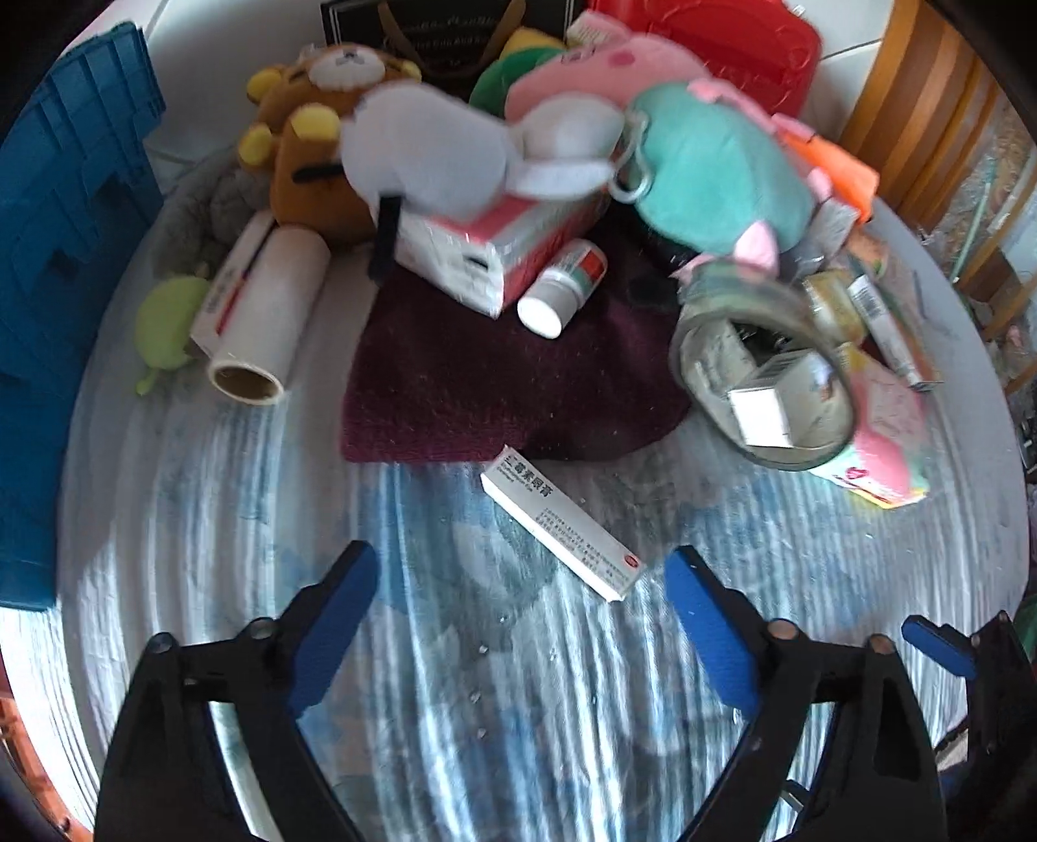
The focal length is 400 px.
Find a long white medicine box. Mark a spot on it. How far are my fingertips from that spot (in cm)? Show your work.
Where the fingertips would meet: pixel (516, 542), depth ≈ 13.1 cm
Long white medicine box: pixel (562, 523), depth ≈ 17.4 cm
Forward = object depth - fingertip depth = 17.4 - 13.1 = 4.3 cm
Right of the fingertips ≈ 2.1 cm
Down from the fingertips ≈ 0.3 cm
Distance = √(forward² + right² + down²) = √(4.3² + 2.1² + 0.3²) = 4.8 cm
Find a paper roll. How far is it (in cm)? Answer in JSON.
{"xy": [269, 311], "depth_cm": 17.7}
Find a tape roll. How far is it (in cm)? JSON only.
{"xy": [735, 289], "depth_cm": 15.7}
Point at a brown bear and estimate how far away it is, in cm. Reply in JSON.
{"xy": [312, 130], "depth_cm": 15.0}
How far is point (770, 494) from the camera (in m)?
0.18
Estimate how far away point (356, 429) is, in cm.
18.4
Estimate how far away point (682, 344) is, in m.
0.19
